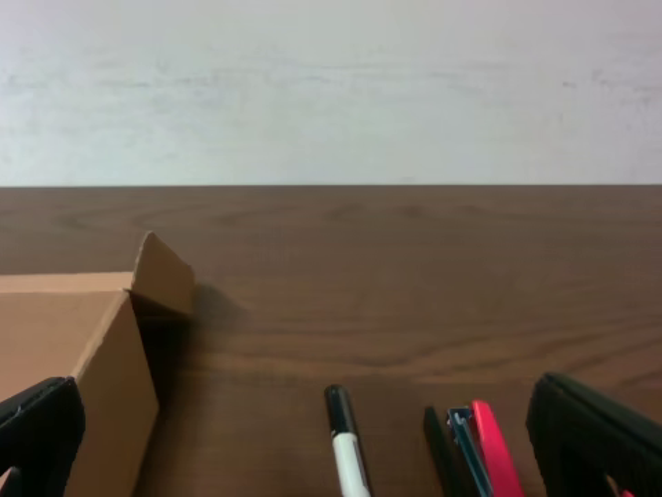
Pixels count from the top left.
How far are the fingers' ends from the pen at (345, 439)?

19 cm

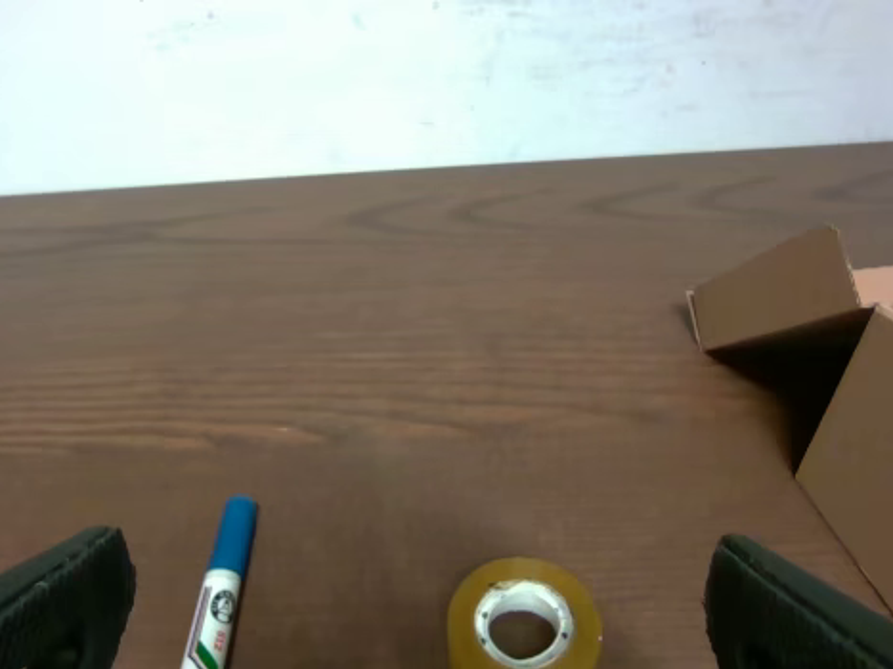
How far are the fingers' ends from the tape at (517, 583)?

16 cm

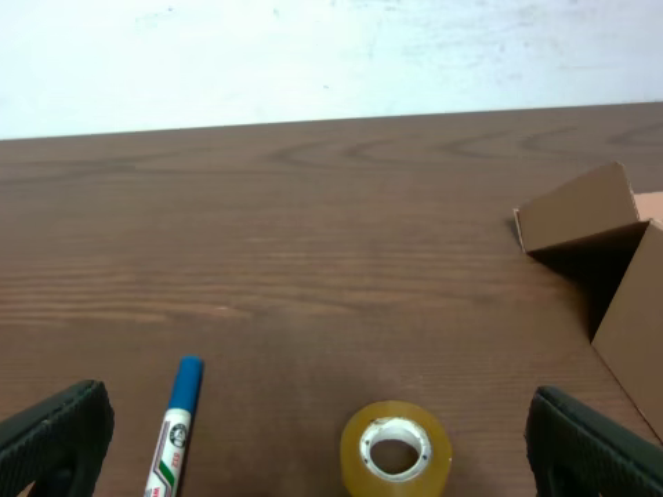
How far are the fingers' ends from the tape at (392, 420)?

16 cm

